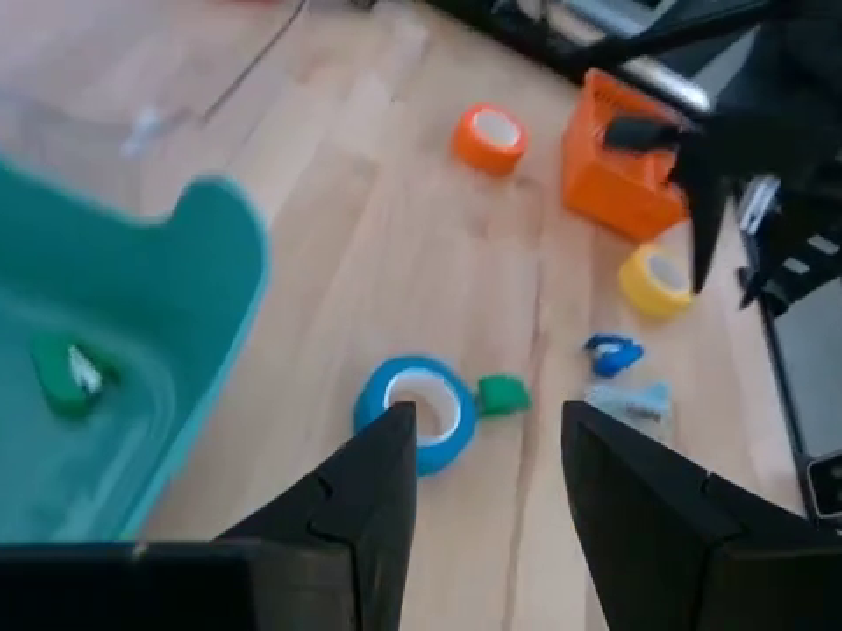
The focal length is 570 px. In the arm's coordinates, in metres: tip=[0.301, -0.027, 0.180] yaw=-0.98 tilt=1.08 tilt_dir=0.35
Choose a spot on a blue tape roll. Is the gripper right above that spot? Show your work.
Blue tape roll: at (413, 374)
Spot straight below the gripper: (287, 614)
Error right in the picture ≈ 0.044 m
Error up in the picture ≈ 0.115 m
Picture right, in the arm's axes = (cos(yaw), sin(yaw)) = (cos(-0.98), sin(-0.98)) = (0.557, -0.830)
Picture up, in the arm's axes = (-sin(yaw), cos(yaw)) = (0.830, 0.557)
Move = error right × picture right + error up × picture up = 0.044 × (0.557, -0.830) + 0.115 × (0.830, 0.557) = (0.120, 0.028) m
Target = tip + move = (0.301, -0.027) + (0.120, 0.028) = (0.421, 0.001) m
Length of the move = √(0.120² + 0.028²) = 0.123 m
Lined up (within 0.02 m)? 0.123 ≥ 0.02, so no
